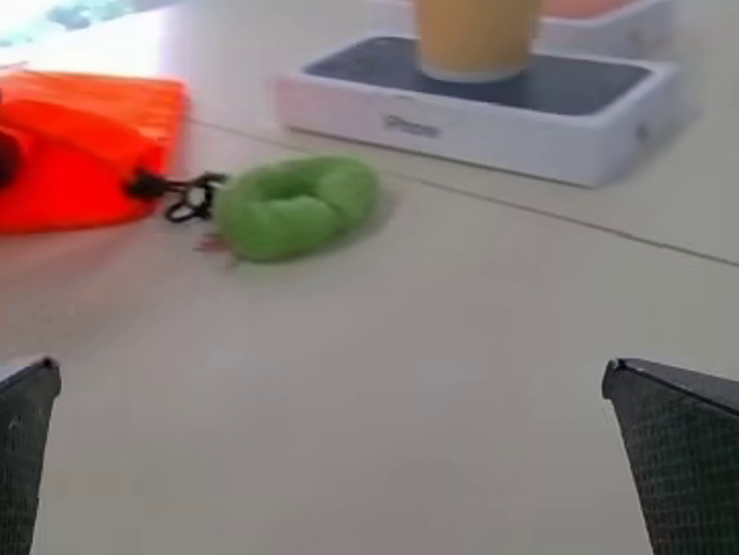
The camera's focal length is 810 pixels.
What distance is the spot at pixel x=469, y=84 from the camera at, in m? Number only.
0.41
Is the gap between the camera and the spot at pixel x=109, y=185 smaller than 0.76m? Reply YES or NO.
YES.
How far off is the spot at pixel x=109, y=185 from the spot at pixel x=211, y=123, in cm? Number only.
14
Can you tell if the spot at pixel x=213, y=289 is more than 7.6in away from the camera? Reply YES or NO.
YES.
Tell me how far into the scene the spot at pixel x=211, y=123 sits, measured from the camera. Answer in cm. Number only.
47
